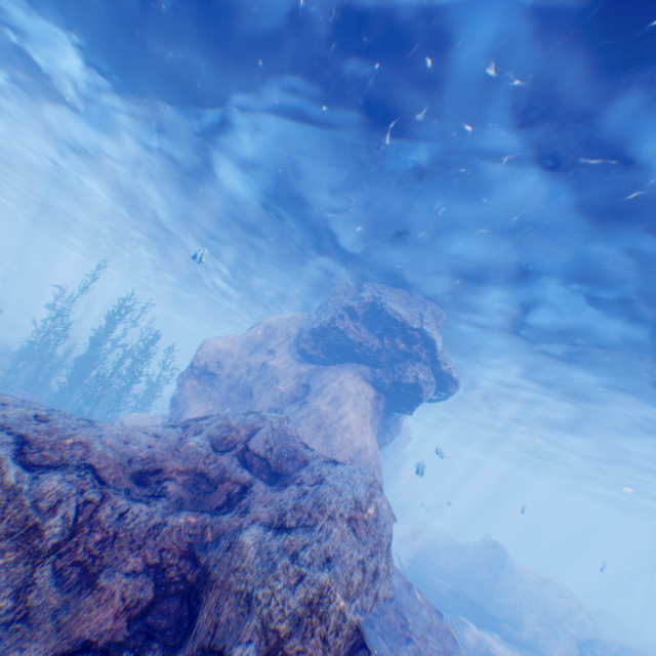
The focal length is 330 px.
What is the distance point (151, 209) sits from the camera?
19.1m

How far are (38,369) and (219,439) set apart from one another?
48.4ft

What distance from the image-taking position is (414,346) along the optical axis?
43.2 feet

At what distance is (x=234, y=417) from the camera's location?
7.45 meters

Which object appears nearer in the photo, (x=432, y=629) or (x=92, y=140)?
(x=432, y=629)

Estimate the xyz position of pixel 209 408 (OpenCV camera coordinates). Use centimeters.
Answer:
(-510, 347, 1412)

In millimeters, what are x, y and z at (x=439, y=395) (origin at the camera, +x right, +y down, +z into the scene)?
(4821, 2910, 14219)

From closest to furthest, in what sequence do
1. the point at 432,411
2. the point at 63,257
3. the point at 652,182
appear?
the point at 652,182 < the point at 432,411 < the point at 63,257

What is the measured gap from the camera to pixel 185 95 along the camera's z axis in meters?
9.84

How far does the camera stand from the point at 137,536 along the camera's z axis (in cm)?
400

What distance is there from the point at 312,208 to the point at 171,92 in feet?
17.9

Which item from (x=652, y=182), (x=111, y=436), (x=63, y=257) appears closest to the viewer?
(x=111, y=436)

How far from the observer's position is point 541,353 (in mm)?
14711

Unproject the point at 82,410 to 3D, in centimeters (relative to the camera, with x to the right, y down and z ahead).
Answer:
(-1086, 365, 1452)

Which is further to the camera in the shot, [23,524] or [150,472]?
[150,472]

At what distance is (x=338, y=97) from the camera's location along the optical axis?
7781 millimetres

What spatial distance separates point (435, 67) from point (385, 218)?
4850mm

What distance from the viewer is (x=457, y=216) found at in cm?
955

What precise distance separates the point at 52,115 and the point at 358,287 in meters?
15.4

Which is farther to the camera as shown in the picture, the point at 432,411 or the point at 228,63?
the point at 432,411

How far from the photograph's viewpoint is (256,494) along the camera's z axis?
5199 millimetres

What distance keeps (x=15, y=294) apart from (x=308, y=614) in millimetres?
73038

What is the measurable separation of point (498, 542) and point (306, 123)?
90.2 ft
